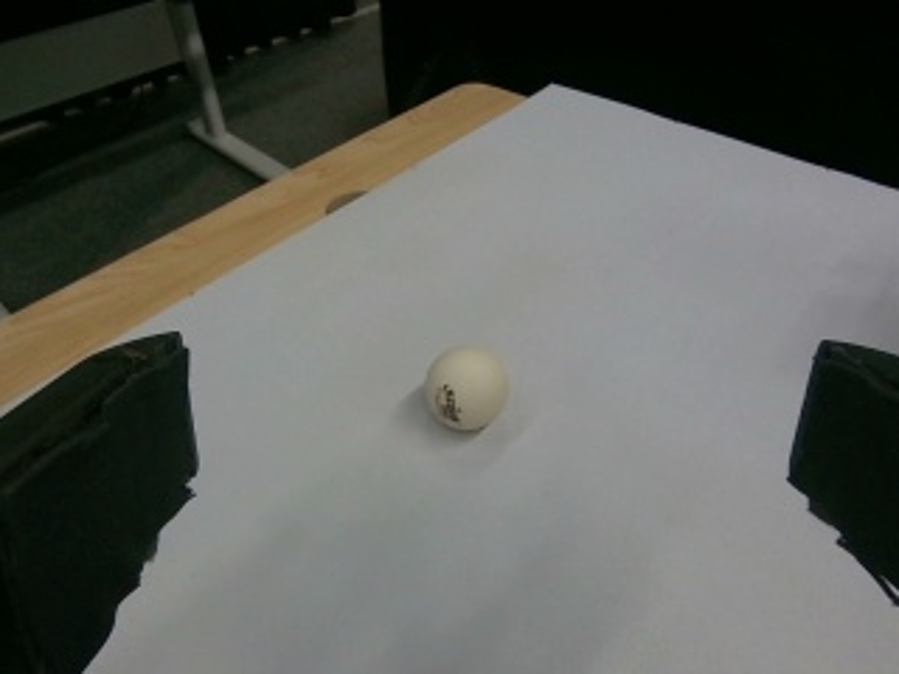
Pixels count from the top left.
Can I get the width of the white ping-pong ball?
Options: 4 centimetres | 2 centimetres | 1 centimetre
4 centimetres
